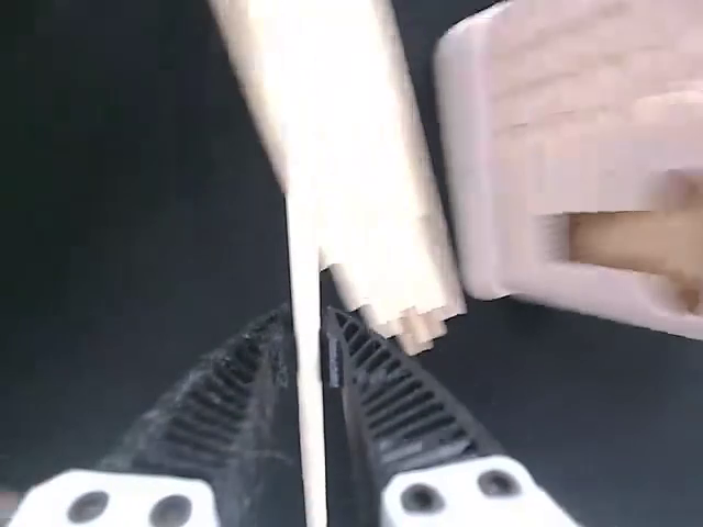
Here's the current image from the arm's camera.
the surface at column 610, row 77/the surface at column 657, row 511 closer to camera - the surface at column 610, row 77
far object the surface at column 617, row 204 vs the surface at column 582, row 511 - the surface at column 582, row 511
the surface at column 682, row 175 range from camera - 15.7 cm
the surface at column 570, row 167 depth value - 19.4 cm
the surface at column 382, row 276 z distance from camera - 25.0 cm
